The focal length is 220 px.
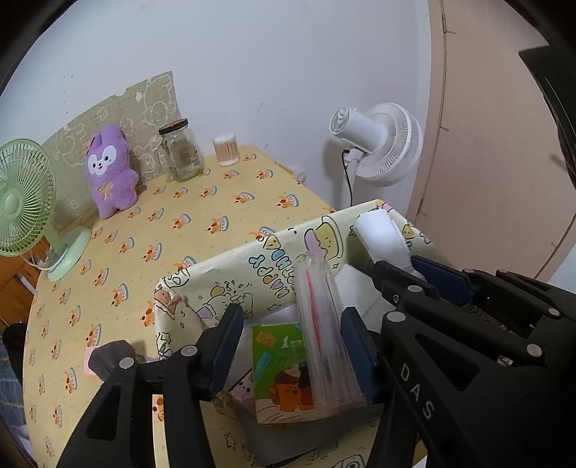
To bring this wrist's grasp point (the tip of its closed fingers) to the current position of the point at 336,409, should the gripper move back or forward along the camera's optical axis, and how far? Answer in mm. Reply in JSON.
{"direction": "back", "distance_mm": 26}

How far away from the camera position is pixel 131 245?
0.320 meters

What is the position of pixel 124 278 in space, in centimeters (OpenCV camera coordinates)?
(-25.3, 4.1, 26.7)

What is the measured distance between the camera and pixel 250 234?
30.5cm

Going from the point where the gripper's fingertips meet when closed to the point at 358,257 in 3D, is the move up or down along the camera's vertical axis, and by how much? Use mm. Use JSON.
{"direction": "up", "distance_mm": 29}

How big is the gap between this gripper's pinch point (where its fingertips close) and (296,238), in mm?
53

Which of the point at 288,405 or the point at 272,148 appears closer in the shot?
the point at 288,405

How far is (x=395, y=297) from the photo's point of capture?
105 mm

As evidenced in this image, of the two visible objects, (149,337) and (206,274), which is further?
(149,337)

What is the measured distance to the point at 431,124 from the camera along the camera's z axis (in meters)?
0.762

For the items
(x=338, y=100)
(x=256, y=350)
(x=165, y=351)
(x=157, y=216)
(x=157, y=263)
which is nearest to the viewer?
(x=165, y=351)

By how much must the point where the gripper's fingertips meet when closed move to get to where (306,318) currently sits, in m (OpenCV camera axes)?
(0.010, 0.006, 0.001)

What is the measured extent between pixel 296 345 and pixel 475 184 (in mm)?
1047

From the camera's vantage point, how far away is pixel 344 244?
0.182m

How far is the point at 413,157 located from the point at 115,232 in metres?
0.748

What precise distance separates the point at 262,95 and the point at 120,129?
1.295ft

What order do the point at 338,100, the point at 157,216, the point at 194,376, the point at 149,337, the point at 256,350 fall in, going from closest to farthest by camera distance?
the point at 194,376
the point at 256,350
the point at 149,337
the point at 157,216
the point at 338,100

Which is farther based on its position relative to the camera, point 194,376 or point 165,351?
point 165,351

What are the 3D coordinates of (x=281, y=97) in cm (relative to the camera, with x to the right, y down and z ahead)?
(-2.6, -44.9, 53.4)

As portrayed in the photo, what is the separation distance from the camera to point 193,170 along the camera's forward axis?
1.492 feet

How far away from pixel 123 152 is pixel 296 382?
552 mm

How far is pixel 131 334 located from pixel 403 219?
0.313 metres

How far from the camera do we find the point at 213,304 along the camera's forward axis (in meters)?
0.162

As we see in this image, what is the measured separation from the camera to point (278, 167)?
1.468ft

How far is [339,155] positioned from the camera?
0.771 meters

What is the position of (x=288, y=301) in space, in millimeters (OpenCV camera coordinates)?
(-2, 44, 195)

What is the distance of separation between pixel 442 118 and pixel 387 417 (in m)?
1.134
